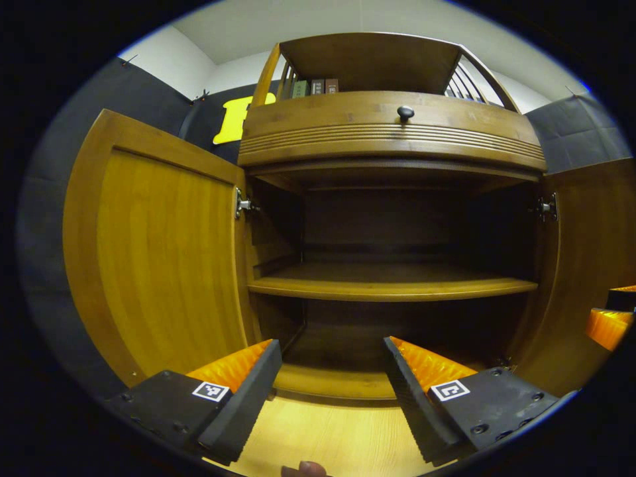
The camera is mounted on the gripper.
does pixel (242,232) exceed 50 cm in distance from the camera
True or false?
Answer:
False.
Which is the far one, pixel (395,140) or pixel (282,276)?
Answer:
Pixel (282,276).
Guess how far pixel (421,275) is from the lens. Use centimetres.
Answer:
39.5 cm.
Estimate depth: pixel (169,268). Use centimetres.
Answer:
17.4 cm.
